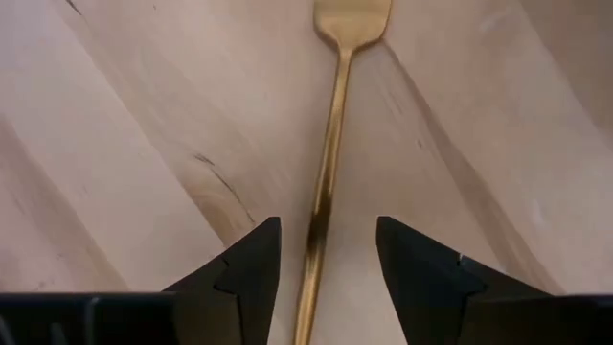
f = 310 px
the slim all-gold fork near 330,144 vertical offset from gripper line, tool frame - up by 0.025 m
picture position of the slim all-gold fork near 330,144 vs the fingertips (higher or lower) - higher
